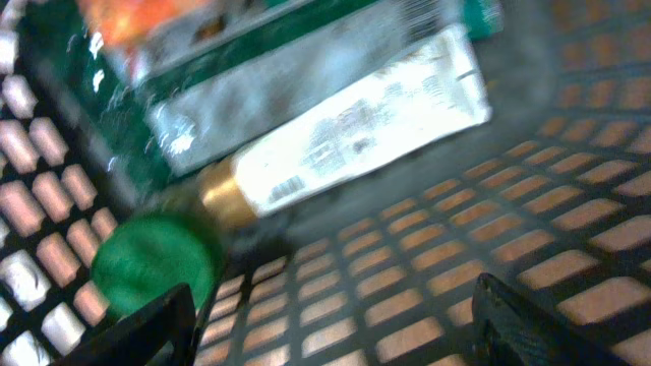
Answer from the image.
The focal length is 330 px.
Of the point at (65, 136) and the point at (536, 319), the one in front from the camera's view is the point at (536, 319).
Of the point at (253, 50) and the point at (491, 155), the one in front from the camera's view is the point at (253, 50).
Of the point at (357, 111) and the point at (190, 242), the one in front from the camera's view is the point at (190, 242).
